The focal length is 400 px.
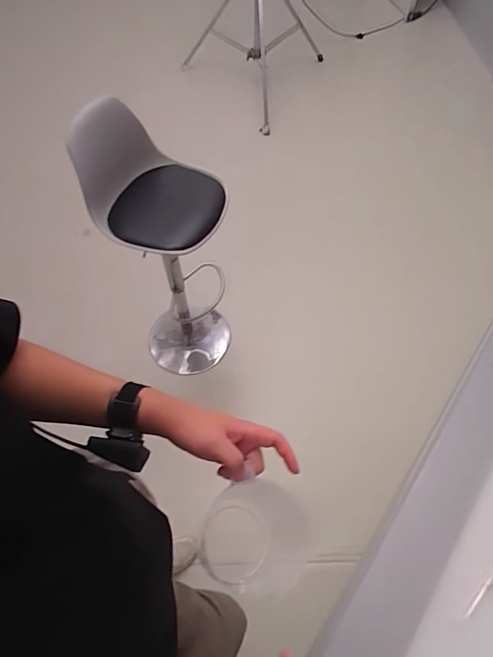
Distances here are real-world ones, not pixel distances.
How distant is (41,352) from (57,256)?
46.73 inches

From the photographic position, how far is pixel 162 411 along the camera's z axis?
1.529 ft

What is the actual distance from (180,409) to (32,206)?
1.297 m

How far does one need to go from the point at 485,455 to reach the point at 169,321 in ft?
4.447

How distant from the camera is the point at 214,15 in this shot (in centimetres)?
233.6

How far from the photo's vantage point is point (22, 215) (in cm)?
145.0

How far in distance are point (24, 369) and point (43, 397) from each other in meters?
0.040

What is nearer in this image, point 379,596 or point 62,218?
point 379,596

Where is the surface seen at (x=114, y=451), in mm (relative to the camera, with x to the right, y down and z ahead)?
(-156, 146, 476)

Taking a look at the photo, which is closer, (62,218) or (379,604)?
(379,604)

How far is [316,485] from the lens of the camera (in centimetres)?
159.8

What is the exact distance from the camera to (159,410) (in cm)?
46.7

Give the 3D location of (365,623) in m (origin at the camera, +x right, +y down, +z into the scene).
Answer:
(0.212, 0.527, 0.721)

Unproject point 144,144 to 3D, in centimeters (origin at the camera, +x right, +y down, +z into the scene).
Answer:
(-30.2, -54.1, 118.3)

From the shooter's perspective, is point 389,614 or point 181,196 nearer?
point 389,614

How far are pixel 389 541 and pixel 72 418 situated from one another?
657 mm

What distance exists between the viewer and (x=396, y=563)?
0.771 m

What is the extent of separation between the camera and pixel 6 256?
1.520 metres

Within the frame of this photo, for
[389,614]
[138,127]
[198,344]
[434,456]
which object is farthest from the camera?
[198,344]

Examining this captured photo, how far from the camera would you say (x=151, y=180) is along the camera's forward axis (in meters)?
1.246

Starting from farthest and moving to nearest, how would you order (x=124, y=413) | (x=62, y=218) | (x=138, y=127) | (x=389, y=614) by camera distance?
(x=62, y=218) → (x=138, y=127) → (x=389, y=614) → (x=124, y=413)

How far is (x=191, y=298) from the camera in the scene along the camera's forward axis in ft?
5.475

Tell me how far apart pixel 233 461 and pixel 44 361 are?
0.257 metres
